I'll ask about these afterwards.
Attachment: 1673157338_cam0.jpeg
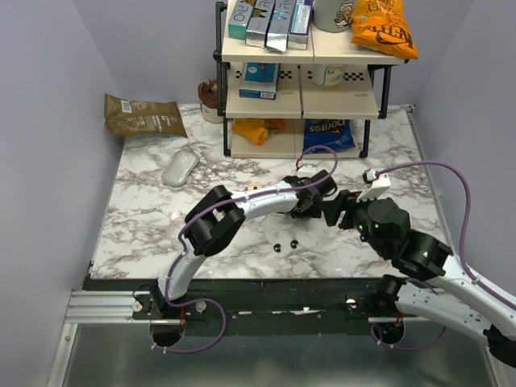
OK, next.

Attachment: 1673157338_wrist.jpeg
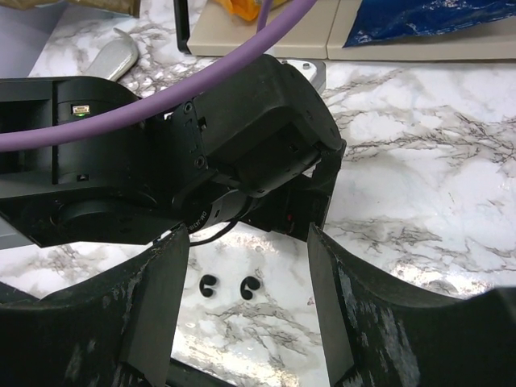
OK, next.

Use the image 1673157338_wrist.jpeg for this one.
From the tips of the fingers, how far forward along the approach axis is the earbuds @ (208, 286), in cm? 8.5
